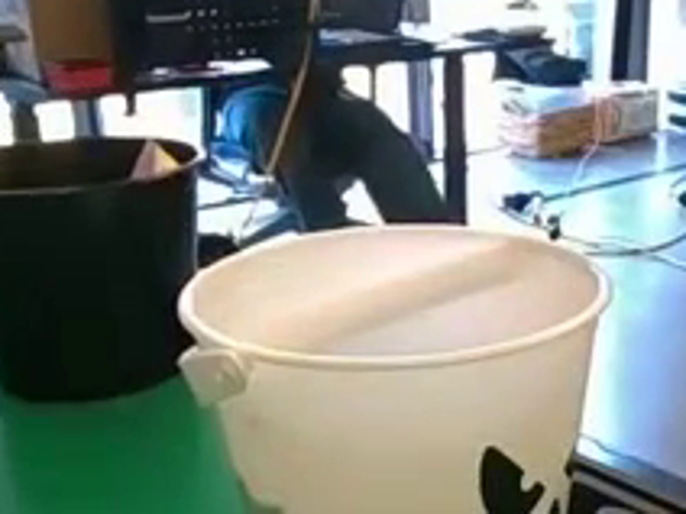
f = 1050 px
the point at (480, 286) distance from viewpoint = 42.9 centimeters
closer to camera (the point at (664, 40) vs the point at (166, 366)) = The point at (166, 366)
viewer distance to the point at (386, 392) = 30.9 centimeters
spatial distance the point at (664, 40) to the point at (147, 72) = 328.2 centimeters
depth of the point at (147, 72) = 296.0 centimeters
